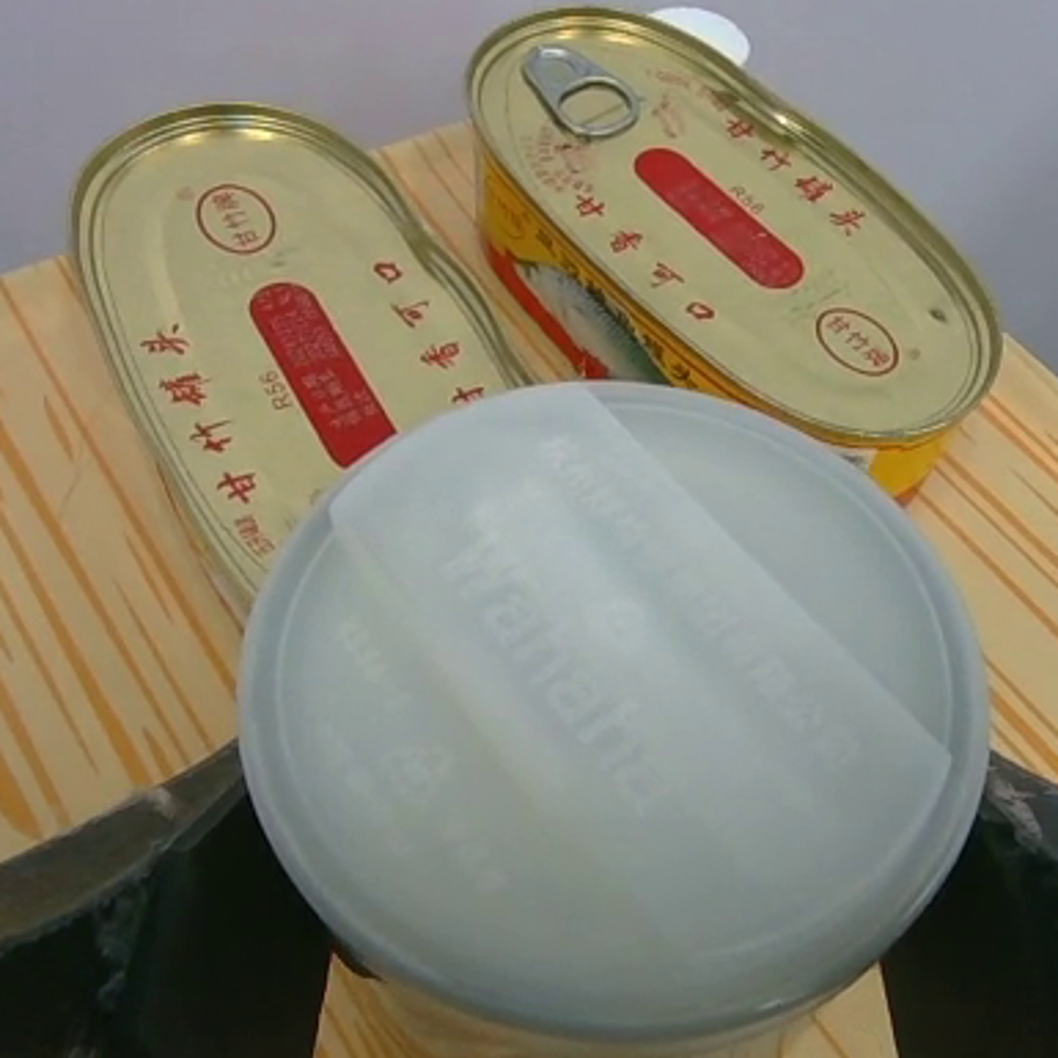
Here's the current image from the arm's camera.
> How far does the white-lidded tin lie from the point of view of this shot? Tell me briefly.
Measured from the camera, the white-lidded tin is 9.2 centimetres away.
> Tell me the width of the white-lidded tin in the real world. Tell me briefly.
Side to side, the width of the white-lidded tin is about 6.6 centimetres.
